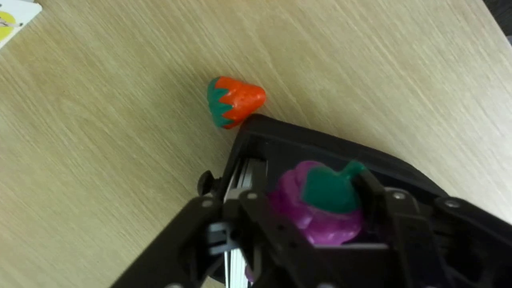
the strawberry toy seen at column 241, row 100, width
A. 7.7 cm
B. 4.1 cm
B.

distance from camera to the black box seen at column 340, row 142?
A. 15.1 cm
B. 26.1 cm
B.

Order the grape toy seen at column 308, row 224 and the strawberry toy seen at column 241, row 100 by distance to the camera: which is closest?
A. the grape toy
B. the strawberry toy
A.

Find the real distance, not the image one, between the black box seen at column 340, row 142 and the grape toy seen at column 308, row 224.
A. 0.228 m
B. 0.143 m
B.

